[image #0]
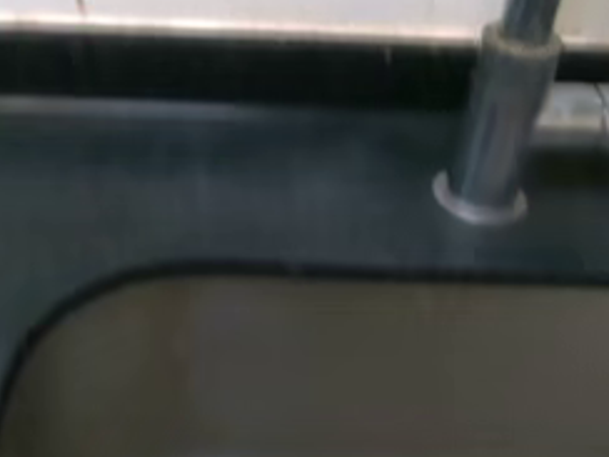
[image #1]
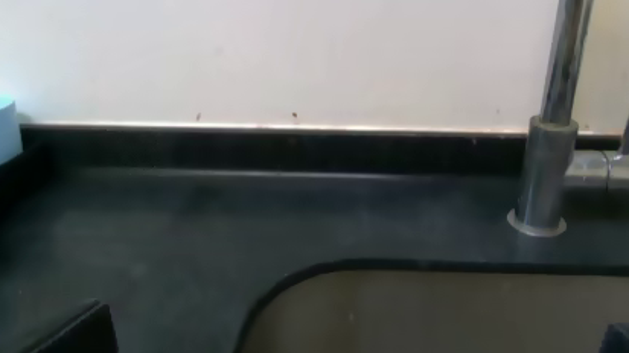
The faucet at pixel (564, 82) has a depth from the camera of 14.1in.
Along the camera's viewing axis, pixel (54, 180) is 20.8in out.
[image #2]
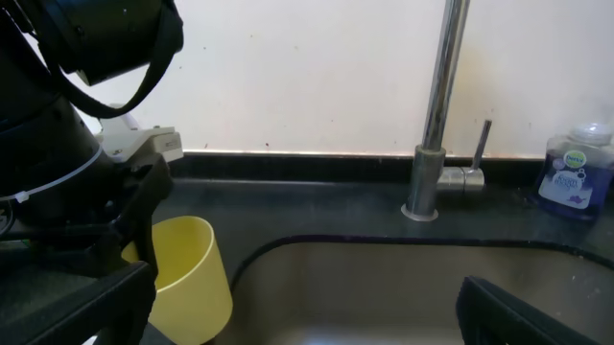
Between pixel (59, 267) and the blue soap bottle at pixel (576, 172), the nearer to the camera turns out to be pixel (59, 267).
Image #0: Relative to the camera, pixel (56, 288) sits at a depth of 14.2in.
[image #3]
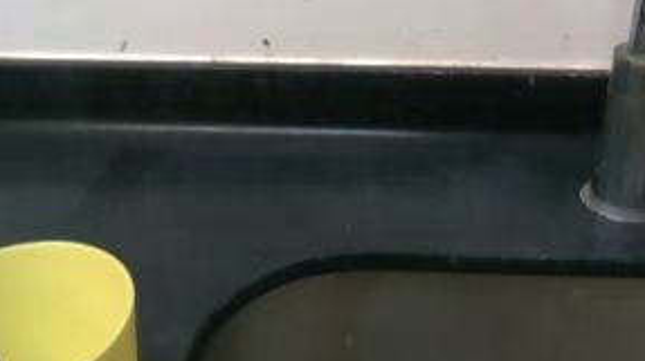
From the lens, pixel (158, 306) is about 14.1in away.
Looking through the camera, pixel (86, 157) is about 19.2in away.
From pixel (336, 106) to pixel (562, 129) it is 6.2in.
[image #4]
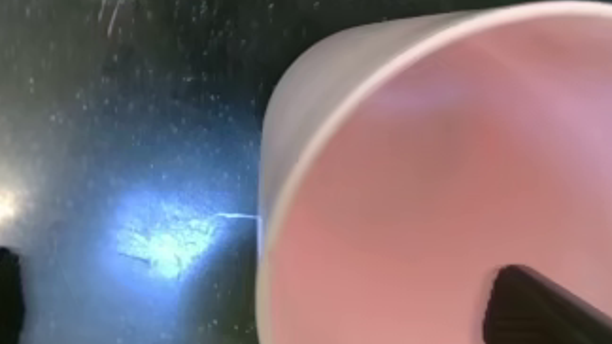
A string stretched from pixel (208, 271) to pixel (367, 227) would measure 1.8in.
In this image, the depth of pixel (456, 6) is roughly 6.7in.
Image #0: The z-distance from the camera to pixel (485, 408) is 16.8in.
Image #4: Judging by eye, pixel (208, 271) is 6.8in from the camera.
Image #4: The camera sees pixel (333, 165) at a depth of 6.8in.
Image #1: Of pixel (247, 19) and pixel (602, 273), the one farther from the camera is pixel (247, 19).
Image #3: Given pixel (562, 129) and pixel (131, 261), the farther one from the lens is pixel (562, 129).
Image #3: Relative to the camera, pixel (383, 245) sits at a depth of 15.6in.
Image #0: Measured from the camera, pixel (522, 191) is 18.1in away.
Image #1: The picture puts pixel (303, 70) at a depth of 19.3in.
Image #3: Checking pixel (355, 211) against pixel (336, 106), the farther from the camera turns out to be pixel (336, 106).
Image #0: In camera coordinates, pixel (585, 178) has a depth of 18.7in.
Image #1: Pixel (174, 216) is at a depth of 17.9in.
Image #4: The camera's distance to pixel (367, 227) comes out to 6.9in.
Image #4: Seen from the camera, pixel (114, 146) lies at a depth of 6.2in.
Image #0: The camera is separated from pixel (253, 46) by 18.8in.
